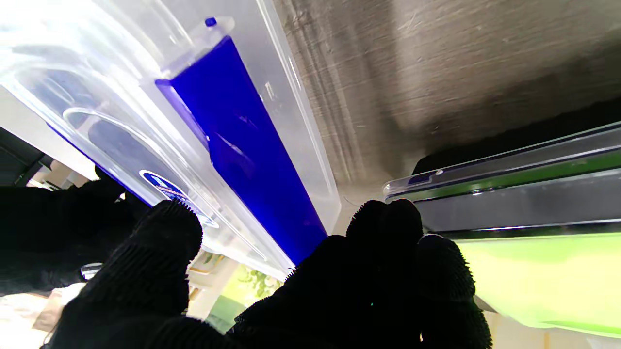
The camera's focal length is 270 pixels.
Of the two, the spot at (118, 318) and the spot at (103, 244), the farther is the spot at (103, 244).
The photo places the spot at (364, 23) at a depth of 113 millimetres.
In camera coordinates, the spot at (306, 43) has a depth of 132 millimetres.
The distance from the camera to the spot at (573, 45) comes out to 90 millimetres.
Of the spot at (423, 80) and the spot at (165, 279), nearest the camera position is the spot at (165, 279).
